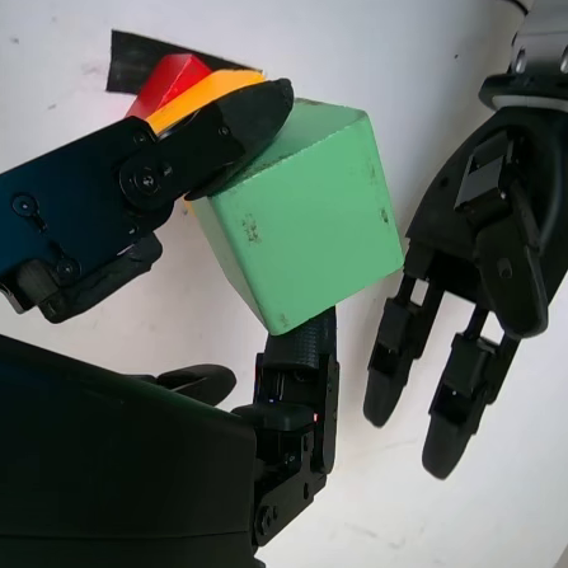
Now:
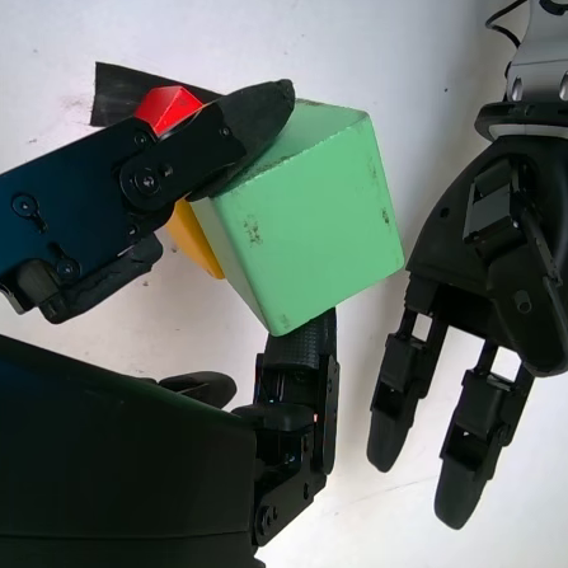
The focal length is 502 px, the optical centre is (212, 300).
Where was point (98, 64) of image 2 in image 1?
[114, 32]
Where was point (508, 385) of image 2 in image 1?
[493, 347]
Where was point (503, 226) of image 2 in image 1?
[491, 197]
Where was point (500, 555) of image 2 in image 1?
[493, 513]
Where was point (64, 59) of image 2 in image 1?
[81, 27]
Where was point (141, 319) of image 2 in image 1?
[153, 277]
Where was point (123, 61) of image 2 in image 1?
[138, 29]
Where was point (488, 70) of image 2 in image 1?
[497, 37]
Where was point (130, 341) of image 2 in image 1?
[142, 297]
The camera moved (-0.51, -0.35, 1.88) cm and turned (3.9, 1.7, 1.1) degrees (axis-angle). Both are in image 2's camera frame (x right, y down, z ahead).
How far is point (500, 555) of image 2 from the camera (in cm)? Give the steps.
Same point in image 1: (493, 513)
Lens distortion: small
Corrected for the turn = (493, 513) rotated by (-3.9, -1.7, -1.1) degrees = (487, 545)
Disparity in x = 487 − 500 = -13 px
Pixels from centre = 487 − 212 = 275 px
Depth = (focal length × move right − pixels from centre × move ahead) / disparity = (502 × (-0.51) − 275 × 1.88) / (-13) = (-256.02 − 517) / (-13) = -773.02 / (-13) = 59.5 cm
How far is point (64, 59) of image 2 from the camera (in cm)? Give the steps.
Same point in image 1: (81, 27)
Lens distortion: small
Corrected for the turn = (81, 27) rotated by (-3.9, -1.7, -1.1) degrees = (65, 70)
Disparity in y = 70 − 59 = 11 px
Pixels from centre = 70 − 300 = -230 px
Depth = (focal length × move down − pixels from centre × move ahead) / disparity = (502 × (-0.35) − (-230) × 1.88) / 11 = (-175.7 − (-432.4)) / 11 = 256.7 / 11 = 23.3 cm
